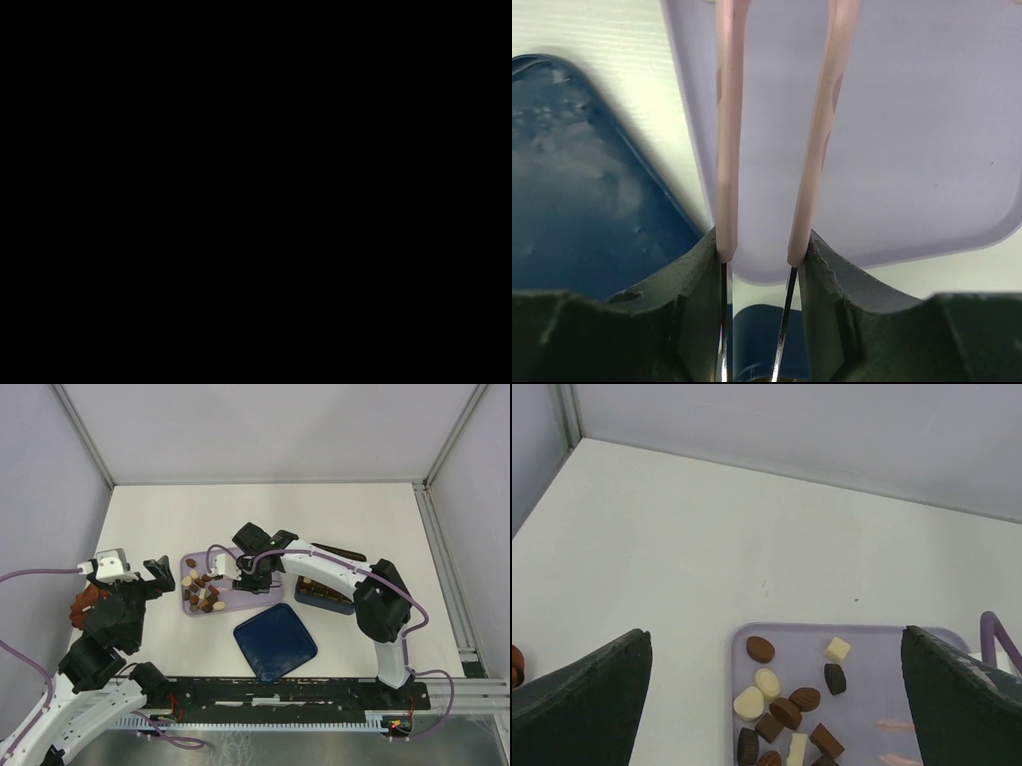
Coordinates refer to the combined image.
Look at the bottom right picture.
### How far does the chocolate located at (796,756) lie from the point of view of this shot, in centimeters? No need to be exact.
41 cm.

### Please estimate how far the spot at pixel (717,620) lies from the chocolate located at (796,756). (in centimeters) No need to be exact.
Approximately 19 cm.

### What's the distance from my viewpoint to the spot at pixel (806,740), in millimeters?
425 mm from the camera.

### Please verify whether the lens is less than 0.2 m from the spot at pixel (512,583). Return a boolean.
false

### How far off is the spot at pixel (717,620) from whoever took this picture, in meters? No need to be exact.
The depth is 0.52 m.

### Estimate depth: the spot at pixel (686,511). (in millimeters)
It's roughly 637 mm from the lens.

